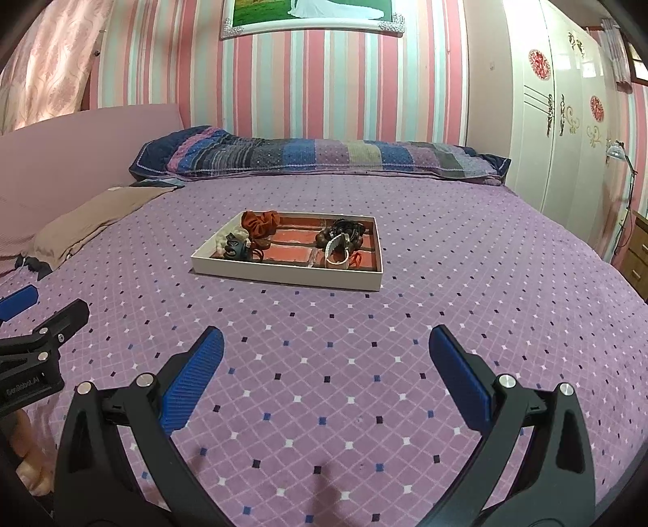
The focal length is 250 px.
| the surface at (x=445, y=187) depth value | 97.8 cm |
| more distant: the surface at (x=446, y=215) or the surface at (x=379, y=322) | the surface at (x=446, y=215) |
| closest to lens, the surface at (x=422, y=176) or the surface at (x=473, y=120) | the surface at (x=422, y=176) |
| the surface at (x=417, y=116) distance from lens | 152.8 cm |
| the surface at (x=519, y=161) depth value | 107.0 cm |
